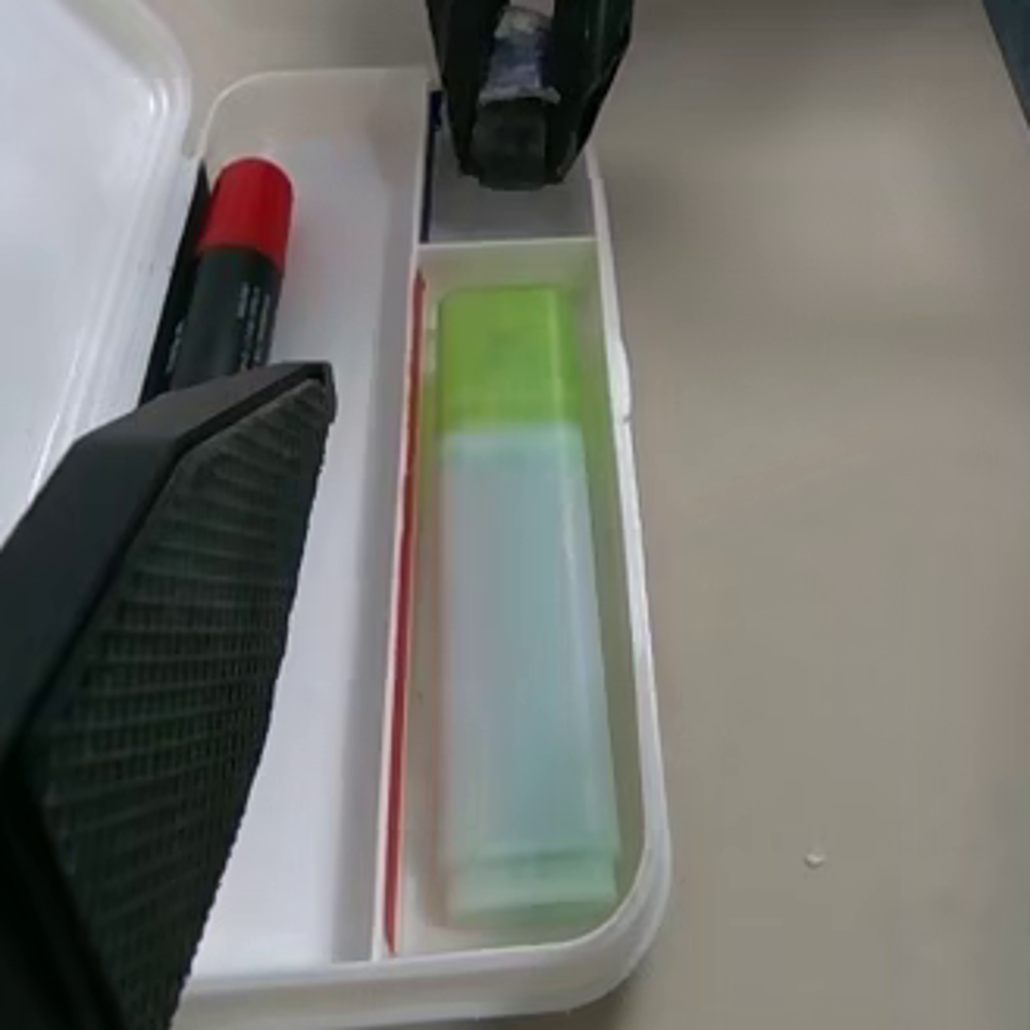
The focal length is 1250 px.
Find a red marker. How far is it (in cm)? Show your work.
Pixel: (242, 252)
Opposite edges: (196, 268), (275, 287)
Size in pixels = √((275 - 196)² + (287 - 268)²) = 81 px
Physical size ≈ 1.5 cm
Distance from the camera = focal length × physical size / size in pixels = 1250 × 1.5 / 81 = 23.1 cm
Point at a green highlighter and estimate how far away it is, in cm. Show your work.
Pixel: (527, 749)
Opposite edges: (444, 611), (597, 610)
Size in pixels = √((597 - 444)² + (611 - 610)²) = 153 px
Physical size ≈ 2.4 cm
Distance from the camera = focal length × physical size / size in pixels = 1250 × 2.4 / 153 = 19.6 cm
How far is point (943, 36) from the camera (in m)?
0.332
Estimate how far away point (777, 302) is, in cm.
26.1
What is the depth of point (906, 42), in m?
0.329
